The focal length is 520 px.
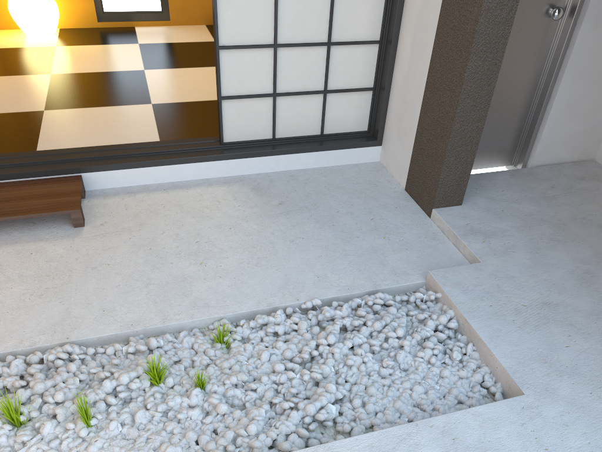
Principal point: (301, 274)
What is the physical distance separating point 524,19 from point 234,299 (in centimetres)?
207

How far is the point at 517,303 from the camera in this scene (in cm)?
217

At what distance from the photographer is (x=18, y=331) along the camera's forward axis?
1989 mm

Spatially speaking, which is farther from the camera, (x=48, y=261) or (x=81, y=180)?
(x=81, y=180)

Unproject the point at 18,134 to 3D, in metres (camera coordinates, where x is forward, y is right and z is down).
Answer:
(3.01, -1.64, -0.81)

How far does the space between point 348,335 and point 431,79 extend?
138 centimetres

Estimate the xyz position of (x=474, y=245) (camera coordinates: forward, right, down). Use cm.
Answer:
(248, 83, -14)

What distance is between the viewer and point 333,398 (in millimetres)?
1820

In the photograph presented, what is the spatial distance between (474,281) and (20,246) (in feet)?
6.78

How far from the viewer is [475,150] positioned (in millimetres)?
2572

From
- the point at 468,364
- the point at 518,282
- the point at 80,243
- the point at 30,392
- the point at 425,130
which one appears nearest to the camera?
the point at 30,392

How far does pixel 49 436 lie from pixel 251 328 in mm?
811

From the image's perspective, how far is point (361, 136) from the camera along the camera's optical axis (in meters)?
3.20

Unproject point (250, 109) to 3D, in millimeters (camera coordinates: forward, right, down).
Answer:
(2914, -285, -931)

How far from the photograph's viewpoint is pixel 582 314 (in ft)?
7.00

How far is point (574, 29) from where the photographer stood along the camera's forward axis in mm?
2715

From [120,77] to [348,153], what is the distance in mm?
1882

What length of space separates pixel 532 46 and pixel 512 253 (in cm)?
120

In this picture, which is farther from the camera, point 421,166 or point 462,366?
point 421,166

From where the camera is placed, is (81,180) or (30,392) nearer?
(30,392)

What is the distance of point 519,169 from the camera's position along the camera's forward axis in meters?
3.14

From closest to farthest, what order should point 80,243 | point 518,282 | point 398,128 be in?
point 518,282 < point 80,243 < point 398,128

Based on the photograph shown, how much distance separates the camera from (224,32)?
8.61 feet
